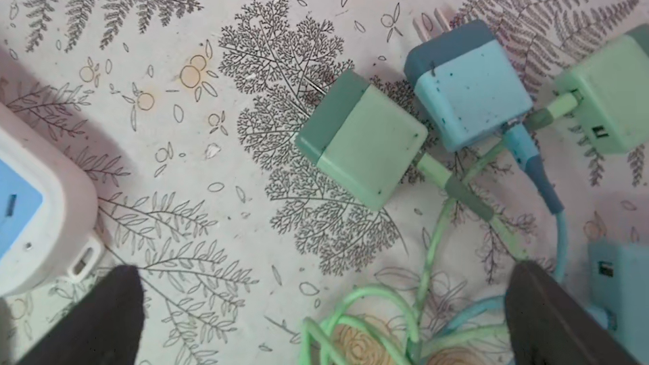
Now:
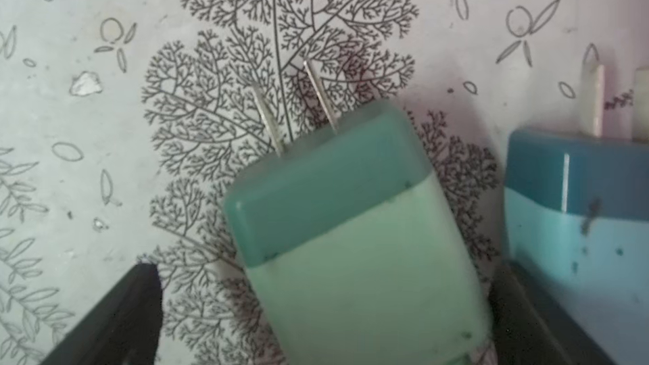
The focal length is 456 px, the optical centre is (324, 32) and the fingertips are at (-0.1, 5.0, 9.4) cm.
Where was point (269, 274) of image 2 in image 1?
[326, 156]
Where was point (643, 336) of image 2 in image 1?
[478, 99]
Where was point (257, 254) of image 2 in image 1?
[318, 151]
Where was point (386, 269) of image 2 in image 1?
[371, 127]
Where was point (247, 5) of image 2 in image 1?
[268, 76]
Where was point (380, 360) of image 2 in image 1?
[387, 165]
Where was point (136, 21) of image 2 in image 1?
[223, 109]
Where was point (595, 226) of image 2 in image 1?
[436, 70]
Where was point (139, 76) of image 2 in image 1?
[234, 133]
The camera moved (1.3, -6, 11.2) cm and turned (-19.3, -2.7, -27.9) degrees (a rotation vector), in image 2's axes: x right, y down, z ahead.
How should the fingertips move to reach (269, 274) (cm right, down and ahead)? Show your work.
Match in image 1: (326, 156)
Lens distortion: small
Corrected for the turn = (326, 156) rotated by (19.3, 2.7, 27.9) degrees = (326, -3)
Shift in y = -3 - 274 = -277 px
Pixels from centre = -3 - 32 = -35 px
Depth = (focal length * move down - pixels from centre * move ahead) / shift = (456 * (-6) - (-35) * 11.2) / (-277) = (-2736 - (-392)) / (-277) = -2344 / (-277) = 8.5 cm
Right of the camera ~ -1.0 cm
Down from the camera ~ 4.2 cm
Offset = (right, down, depth) - fingertips = (-1.0, 4.2, 8.5) - (-0.1, 5.0, 9.4) = (-0.9, -0.8, -0.9) cm
Between the fingers? maybe
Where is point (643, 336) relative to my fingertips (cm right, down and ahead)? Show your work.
Match in image 1: (478, 99)
Lens distortion: small
Corrected for the turn = (478, 99) rotated by (19.3, 2.7, 27.9) degrees = (486, 20)
Shift in y = 20 - 336 = -316 px
Pixels from centre = 20 - 32 = -12 px
Depth = (focal length * move down - pixels from centre * move ahead) / shift = (456 * (-6) - (-12) * 11.2) / (-316) = (-2736 - (-134.4)) / (-316) = -2601.6 / (-316) = 8.2 cm
Right of the camera ~ 5.8 cm
Down from the camera ~ 5.2 cm
Offset = (right, down, depth) - fingertips = (5.8, 5.2, 8.2) - (-0.1, 5.0, 9.4) = (5.9, 0.2, -1.2) cm
Between the fingers? no
